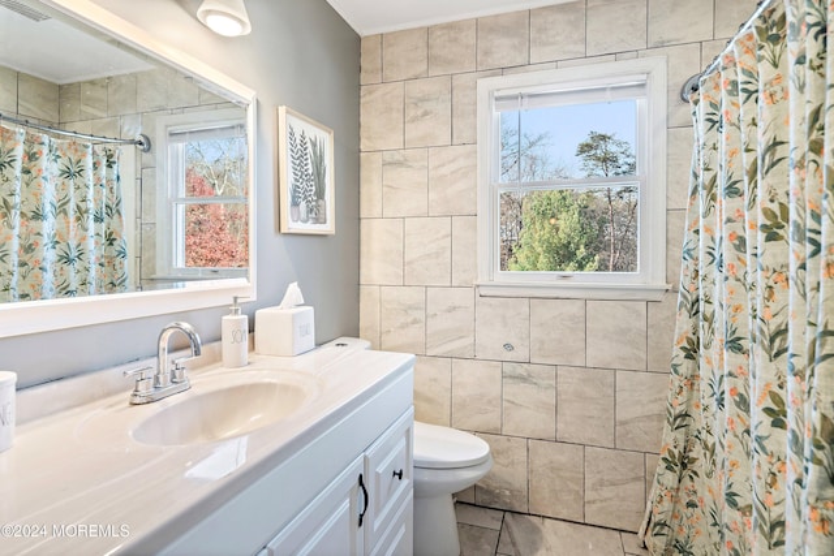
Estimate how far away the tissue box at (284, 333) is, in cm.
153.1
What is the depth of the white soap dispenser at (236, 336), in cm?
136.0
